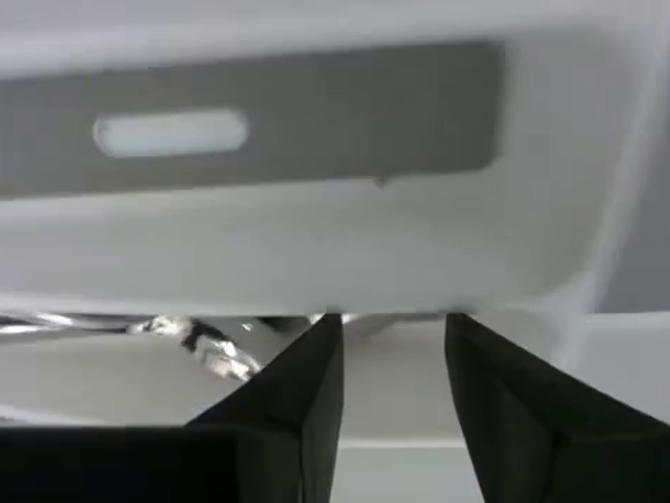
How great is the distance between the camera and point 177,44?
0.106 metres

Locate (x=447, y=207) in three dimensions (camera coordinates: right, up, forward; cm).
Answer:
(3.3, 1.3, 13.0)

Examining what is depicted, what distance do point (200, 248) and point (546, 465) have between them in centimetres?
10.7

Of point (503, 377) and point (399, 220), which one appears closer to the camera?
point (503, 377)

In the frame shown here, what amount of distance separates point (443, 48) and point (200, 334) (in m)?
0.115

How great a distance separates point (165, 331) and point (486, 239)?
11.5cm

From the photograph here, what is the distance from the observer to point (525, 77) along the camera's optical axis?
10.7 centimetres

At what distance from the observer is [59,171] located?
131 millimetres

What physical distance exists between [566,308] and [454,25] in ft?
0.312

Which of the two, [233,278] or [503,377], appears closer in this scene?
[503,377]

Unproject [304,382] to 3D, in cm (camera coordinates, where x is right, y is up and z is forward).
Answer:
(-0.5, -2.0, 7.1)

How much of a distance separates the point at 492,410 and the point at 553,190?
0.241 ft

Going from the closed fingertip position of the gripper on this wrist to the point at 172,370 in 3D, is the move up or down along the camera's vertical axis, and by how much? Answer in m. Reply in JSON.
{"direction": "down", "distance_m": 0.025}

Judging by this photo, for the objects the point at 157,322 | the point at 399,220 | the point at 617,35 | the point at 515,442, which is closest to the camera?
the point at 515,442

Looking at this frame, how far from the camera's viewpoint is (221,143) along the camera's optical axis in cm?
12.3

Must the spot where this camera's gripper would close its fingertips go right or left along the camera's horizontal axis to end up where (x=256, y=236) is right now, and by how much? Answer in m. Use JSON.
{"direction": "left", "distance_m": 0.037}

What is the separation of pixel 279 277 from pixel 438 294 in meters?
0.046

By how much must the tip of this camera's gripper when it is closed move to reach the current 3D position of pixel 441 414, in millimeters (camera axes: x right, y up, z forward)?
(21, -35, 39)

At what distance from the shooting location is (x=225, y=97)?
115 millimetres

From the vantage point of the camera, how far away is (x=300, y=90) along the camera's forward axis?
0.113 m

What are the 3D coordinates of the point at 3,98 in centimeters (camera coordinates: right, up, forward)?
(-8.5, 3.9, 11.8)

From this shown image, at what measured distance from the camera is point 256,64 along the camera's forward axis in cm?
10.9

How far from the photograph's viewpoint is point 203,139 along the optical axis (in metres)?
0.122

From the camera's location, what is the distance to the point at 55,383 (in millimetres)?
175

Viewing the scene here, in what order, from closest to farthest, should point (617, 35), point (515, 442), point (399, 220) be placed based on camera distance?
point (515, 442)
point (617, 35)
point (399, 220)

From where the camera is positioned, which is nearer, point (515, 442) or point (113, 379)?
point (515, 442)

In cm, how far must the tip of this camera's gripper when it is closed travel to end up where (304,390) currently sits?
4.5
